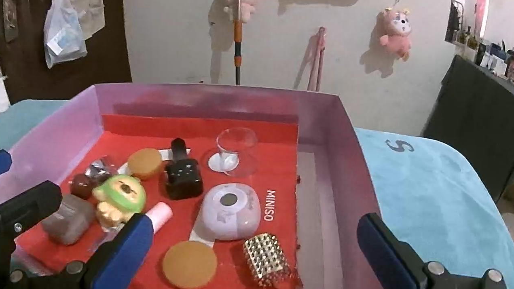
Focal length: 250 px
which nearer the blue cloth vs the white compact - The white compact
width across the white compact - 4.6 centimeters
